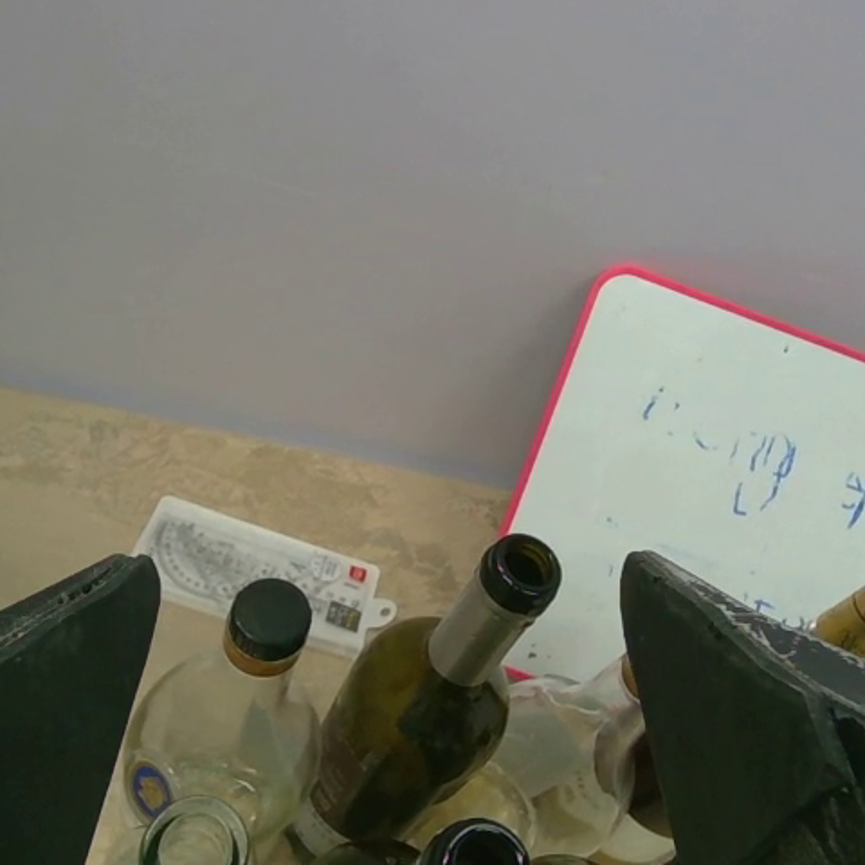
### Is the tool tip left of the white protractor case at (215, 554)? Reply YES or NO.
NO

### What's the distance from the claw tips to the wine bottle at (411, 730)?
196 mm

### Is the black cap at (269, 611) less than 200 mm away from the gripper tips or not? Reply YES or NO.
YES

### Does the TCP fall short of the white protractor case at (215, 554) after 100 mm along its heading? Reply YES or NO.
YES

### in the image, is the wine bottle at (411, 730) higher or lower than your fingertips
lower

